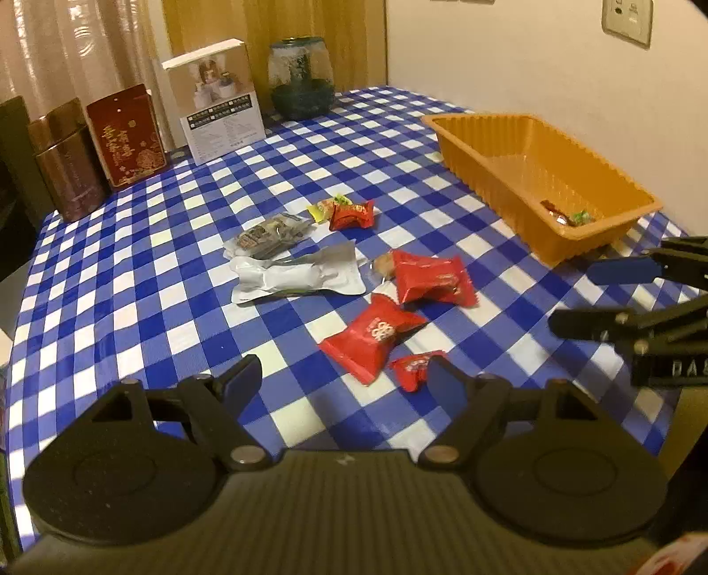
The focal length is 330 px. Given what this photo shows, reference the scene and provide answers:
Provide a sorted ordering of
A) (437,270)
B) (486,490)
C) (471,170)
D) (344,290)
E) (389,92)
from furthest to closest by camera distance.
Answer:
(389,92) > (471,170) > (344,290) > (437,270) > (486,490)

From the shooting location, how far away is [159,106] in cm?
49.3

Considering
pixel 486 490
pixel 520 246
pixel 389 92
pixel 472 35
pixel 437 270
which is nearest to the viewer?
pixel 486 490

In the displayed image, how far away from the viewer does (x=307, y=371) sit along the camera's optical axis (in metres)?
0.23

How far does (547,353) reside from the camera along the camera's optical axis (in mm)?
214

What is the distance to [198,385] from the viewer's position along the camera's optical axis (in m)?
0.09

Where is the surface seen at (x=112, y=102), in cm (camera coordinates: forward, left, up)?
(36.4, 36.0, 27.5)

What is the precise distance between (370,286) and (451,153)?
0.22m

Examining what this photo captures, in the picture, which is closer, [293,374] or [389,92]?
[293,374]

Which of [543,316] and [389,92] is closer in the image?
[543,316]

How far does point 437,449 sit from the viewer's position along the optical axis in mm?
61

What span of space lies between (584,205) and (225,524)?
477 millimetres

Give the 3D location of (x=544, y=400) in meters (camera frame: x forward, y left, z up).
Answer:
(0.074, -0.055, -0.033)

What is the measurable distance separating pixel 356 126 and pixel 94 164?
1.518 feet

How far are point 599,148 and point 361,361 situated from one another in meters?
0.52

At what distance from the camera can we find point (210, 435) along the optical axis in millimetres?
65

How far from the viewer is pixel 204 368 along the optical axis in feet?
0.76

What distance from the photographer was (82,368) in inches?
8.87

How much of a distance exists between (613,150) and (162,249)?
0.67 m

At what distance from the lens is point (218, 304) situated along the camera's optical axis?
0.28m

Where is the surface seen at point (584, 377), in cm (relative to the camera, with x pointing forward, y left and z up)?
(19.4, -18.2, -7.5)

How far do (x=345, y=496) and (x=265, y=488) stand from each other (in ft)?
0.05

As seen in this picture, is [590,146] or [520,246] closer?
[520,246]
